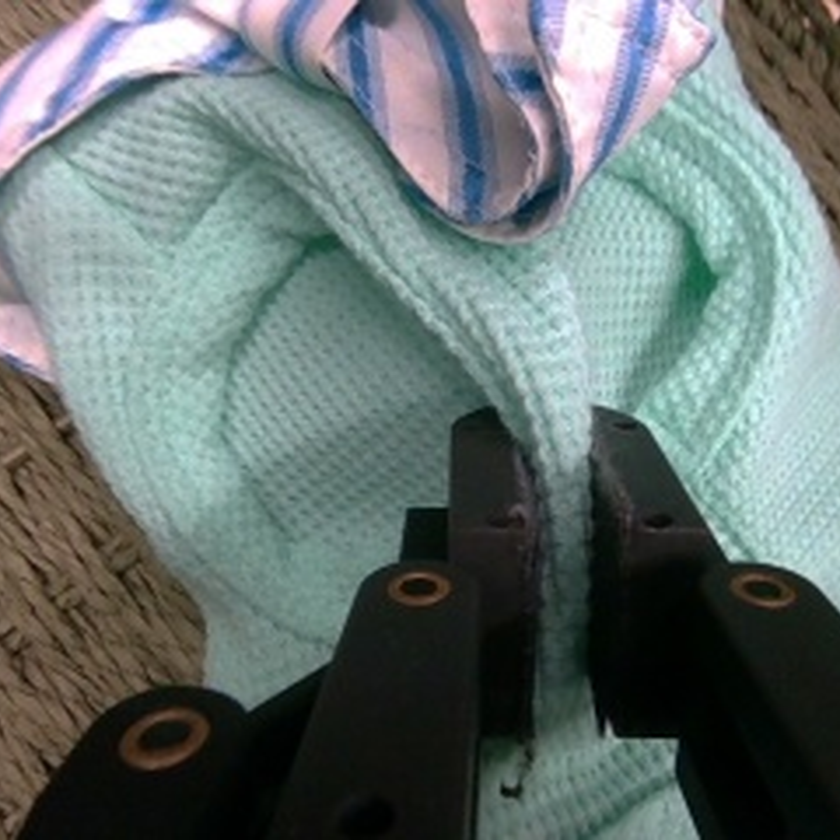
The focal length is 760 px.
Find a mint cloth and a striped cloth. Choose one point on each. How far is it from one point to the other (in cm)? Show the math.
Mint cloth: pixel (281, 323), depth ≈ 10.7 cm
Striped cloth: pixel (488, 148), depth ≈ 8.9 cm
Offset in the image plane ≈ 3.4 cm
Depth offset = 10.7 − 8.9 = 1.8 cm
Total distance = √(offset in the image plane² + depth offset²) = √(3.4² + 1.8²) = 3.8 cm
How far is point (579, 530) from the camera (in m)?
0.09
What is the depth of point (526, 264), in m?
0.09
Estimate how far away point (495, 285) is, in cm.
9.3
